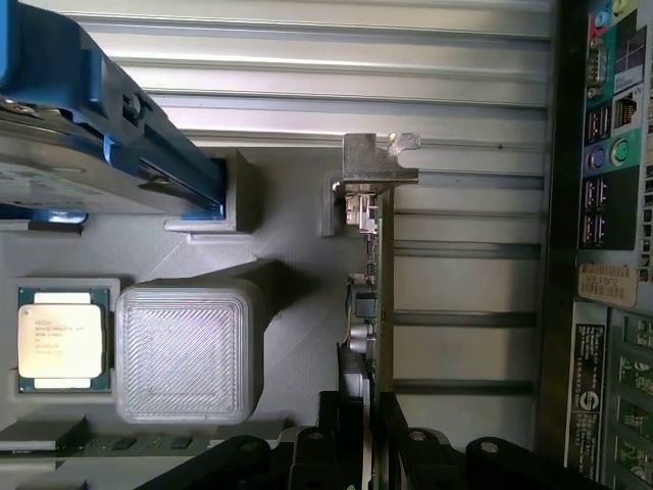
Please tell me the depth of the processor chip @ (61, 338) as seen from the camera.
(A) 7.8 inches
(B) 5.1 inches
(C) 11.9 inches
=> A
Can you tell how far point (295, 237) is from the camera?
(A) 5.0 inches
(B) 8.4 inches
=> B
What distance is point (314, 410) from the camera at?
(A) 15.2 inches
(B) 8.5 inches
(C) 4.8 inches
(D) 27.0 inches
=> B
Point (173, 161) closer than point (463, 148)?
(A) Yes
(B) No
=> A
what is distance of point (475, 303) to the camera
(A) 14.6 inches
(B) 8.8 inches
=> B
Could you tell me how far apart point (314, 410) and the processor chip @ (61, 338) really are?
(A) 8.5 inches
(B) 5.3 inches
(C) 13.8 inches
=> B
What's the as-the-crow-flies distance from point (490, 97) to point (475, 303)?
(A) 7.1 inches
(B) 4.5 inches
=> B
What's the depth to point (490, 97)?
(A) 4.7 inches
(B) 8.7 inches
=> B
